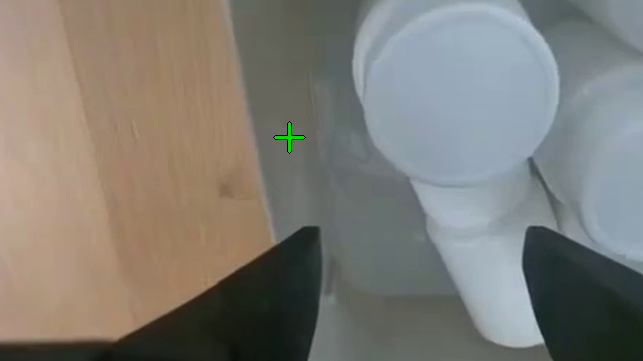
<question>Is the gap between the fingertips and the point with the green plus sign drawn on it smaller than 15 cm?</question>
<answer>Yep</answer>
